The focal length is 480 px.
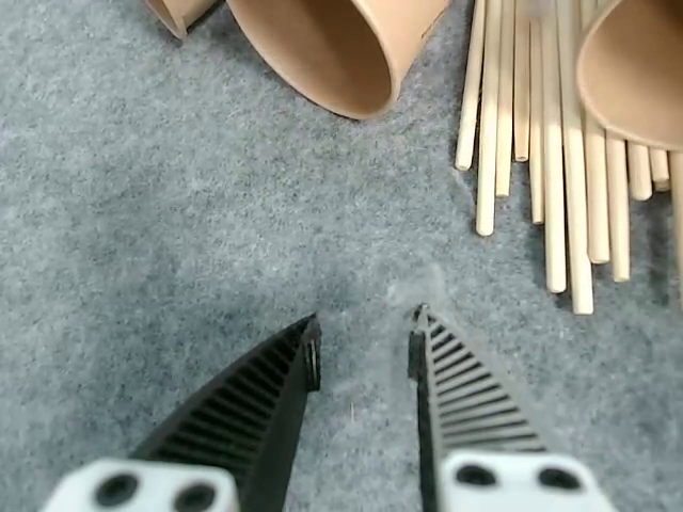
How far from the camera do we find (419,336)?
0.114 metres

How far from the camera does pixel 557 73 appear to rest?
0.168 m

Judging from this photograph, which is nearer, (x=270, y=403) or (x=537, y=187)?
(x=270, y=403)

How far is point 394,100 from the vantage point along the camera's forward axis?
0.524ft

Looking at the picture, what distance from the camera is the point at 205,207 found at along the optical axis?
199 millimetres

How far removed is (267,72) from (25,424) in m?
0.175

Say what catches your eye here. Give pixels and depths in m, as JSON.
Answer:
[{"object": "cup", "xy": [332, 44], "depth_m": 0.197}]

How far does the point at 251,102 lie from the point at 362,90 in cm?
5.2

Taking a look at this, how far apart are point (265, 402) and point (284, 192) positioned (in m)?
0.107

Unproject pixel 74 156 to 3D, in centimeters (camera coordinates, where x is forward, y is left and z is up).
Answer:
(22.5, 12.4, 4.6)

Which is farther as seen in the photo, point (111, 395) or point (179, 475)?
point (111, 395)

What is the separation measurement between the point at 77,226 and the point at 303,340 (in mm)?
142

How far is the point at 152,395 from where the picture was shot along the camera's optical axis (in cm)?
18.2

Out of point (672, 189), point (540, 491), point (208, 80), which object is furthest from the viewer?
point (208, 80)

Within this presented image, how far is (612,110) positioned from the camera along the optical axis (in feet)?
0.491

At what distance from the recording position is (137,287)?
0.197 meters

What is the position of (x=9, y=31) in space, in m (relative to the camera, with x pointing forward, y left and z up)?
(0.262, 0.183, 0.122)

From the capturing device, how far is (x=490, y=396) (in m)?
0.091
